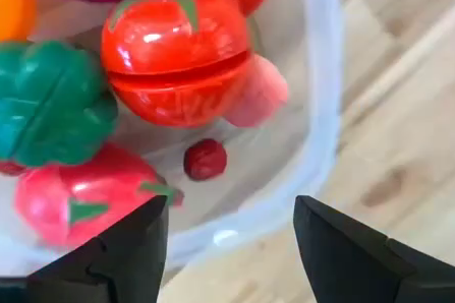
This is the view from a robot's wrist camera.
**Would you say the tomato at <175, 42> sits to the right of the claw? (Y/N)**
N

**As seen in the frame, on which horizontal side of the fingertips is the small red cherry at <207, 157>?**
left

**To reach the tomato at <175, 42>, which is stationary, would the small red cherry move closer to the camera or farther from the camera?**
closer

**Should the gripper move down or up in the image if it needs to back off from the tomato at <175, 42>?**
down

